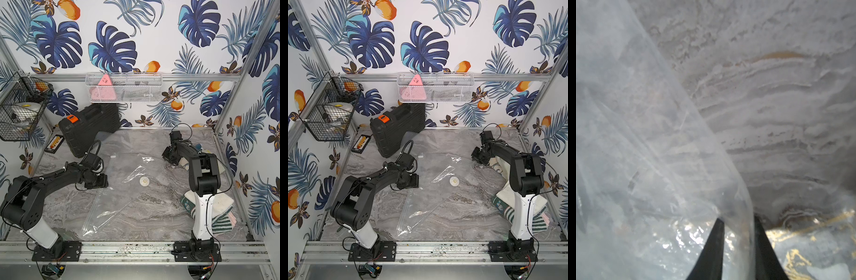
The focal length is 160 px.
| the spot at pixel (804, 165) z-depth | 7.1 cm |
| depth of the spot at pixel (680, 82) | 8.7 cm |
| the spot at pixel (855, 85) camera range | 5.5 cm |
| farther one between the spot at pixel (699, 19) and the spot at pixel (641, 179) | The spot at pixel (641, 179) |
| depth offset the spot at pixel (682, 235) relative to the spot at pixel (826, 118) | 4.6 cm |
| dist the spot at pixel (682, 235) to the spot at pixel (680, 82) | 9.0 cm |
